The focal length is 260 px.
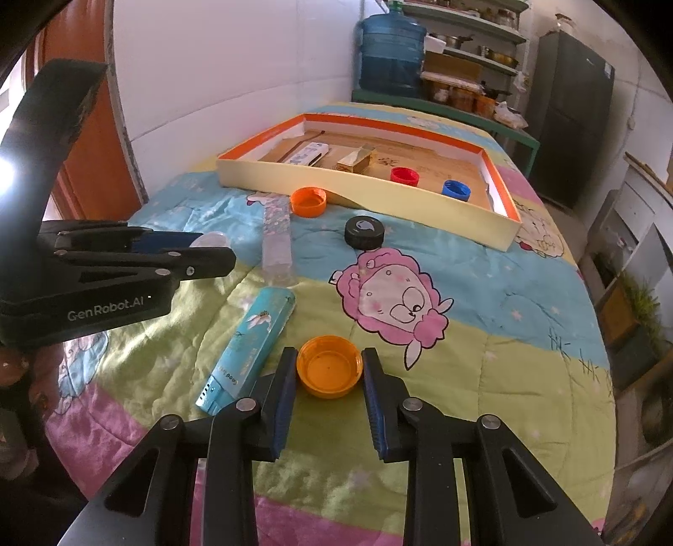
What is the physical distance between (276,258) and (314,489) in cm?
12.7

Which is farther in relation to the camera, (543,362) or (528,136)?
(528,136)

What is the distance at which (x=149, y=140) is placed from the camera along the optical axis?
221 millimetres

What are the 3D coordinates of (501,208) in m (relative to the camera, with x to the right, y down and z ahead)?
(0.175, -0.081, 0.217)

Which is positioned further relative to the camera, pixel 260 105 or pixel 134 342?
pixel 260 105

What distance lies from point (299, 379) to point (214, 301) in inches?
3.09

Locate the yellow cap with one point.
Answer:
[329,366]

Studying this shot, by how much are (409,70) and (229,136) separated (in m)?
0.884

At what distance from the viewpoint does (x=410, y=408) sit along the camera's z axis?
7.3cm

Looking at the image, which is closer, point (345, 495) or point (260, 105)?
point (345, 495)

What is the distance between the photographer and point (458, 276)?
0.562 ft

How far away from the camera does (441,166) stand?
289 mm

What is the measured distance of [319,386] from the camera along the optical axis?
0.372 feet

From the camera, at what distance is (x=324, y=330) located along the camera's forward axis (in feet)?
0.466

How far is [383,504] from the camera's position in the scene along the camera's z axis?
0.082 meters

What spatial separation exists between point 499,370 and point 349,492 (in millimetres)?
107

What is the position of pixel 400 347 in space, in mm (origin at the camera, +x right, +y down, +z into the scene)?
(37, 33, 135)

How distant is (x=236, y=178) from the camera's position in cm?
23.6
